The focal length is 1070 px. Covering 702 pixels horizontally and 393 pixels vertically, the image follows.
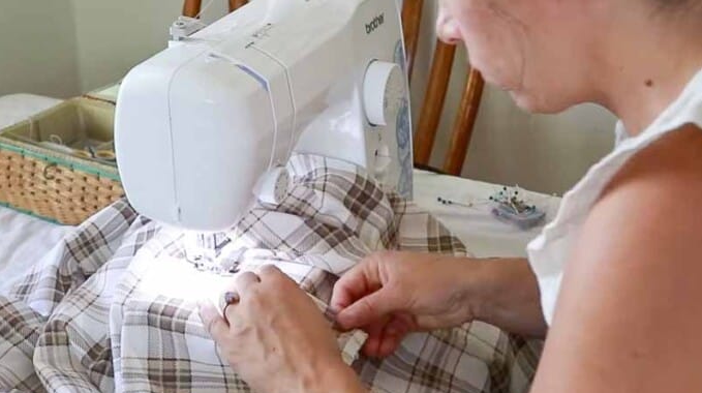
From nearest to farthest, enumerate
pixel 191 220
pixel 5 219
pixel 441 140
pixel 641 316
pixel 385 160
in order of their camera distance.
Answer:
pixel 641 316 < pixel 191 220 < pixel 385 160 < pixel 5 219 < pixel 441 140

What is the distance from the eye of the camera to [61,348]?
1.01 meters

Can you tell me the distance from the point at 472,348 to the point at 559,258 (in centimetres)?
31

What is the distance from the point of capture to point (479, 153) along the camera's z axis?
210cm

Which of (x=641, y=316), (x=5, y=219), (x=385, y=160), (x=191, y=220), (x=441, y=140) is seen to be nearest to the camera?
(x=641, y=316)

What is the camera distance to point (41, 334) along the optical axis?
1.02m

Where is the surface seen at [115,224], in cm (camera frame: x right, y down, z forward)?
(-26, 3, 118)

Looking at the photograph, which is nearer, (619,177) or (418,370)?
(619,177)

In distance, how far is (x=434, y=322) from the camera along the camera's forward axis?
39.8 inches

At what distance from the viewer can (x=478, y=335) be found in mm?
1045

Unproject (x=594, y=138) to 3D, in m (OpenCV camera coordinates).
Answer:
(0.44, -0.11, 1.95)

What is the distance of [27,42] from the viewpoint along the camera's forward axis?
233cm

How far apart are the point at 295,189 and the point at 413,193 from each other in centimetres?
31

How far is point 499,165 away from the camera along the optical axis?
2.09m

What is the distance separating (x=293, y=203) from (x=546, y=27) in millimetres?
424

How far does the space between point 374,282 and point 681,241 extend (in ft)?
1.39

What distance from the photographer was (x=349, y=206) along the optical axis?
1.09 metres

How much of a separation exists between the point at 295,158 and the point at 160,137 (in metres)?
0.26

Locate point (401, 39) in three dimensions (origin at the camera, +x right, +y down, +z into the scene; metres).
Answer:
(0.06, -0.17, 1.18)

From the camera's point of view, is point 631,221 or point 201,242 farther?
point 201,242

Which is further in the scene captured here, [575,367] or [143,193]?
[143,193]

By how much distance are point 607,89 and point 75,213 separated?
2.67ft

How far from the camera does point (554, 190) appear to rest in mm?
2036
